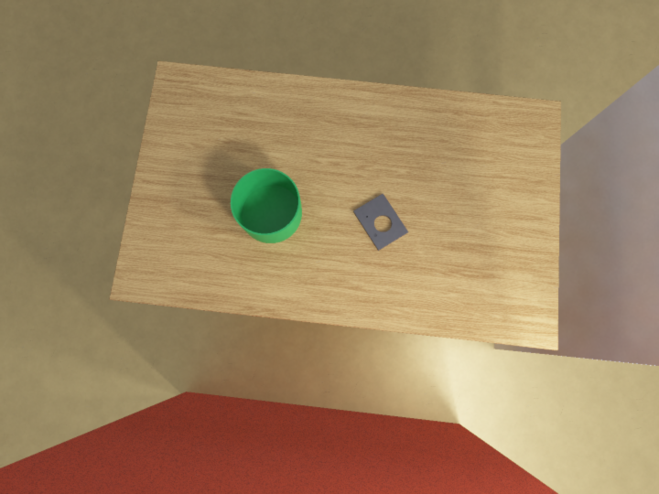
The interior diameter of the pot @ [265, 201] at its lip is 133 mm.
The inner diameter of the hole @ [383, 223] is 39 mm.
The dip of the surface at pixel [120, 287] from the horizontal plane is 0 deg.
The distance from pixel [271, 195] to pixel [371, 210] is 223 mm.
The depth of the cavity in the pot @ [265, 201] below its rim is 90 mm.
